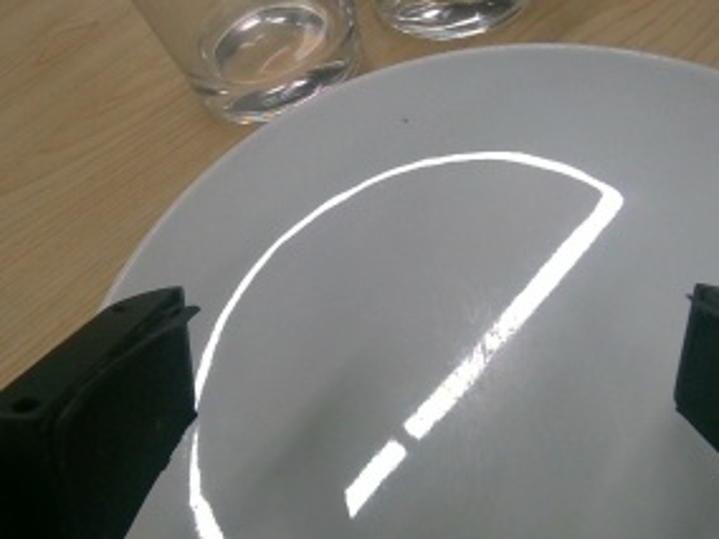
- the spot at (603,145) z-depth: 0.146 meters
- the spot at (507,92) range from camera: 0.153 meters
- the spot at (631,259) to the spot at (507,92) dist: 0.057 meters
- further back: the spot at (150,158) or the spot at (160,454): the spot at (150,158)
